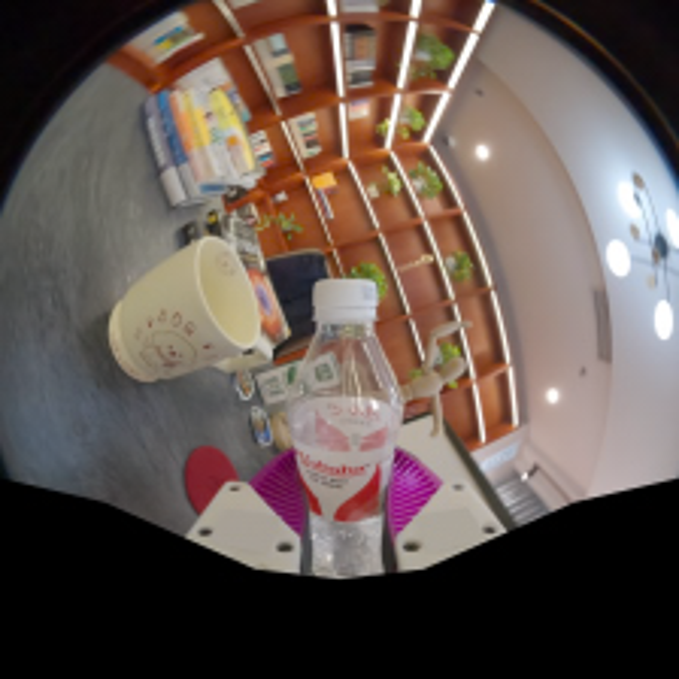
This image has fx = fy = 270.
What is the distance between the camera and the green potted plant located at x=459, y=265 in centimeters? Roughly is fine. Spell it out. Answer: Two hundred nineteen centimetres.
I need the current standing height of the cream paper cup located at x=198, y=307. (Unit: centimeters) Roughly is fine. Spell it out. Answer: Eleven centimetres.
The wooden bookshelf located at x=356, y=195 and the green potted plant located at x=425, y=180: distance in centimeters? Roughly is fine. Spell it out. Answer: Sixty-nine centimetres.
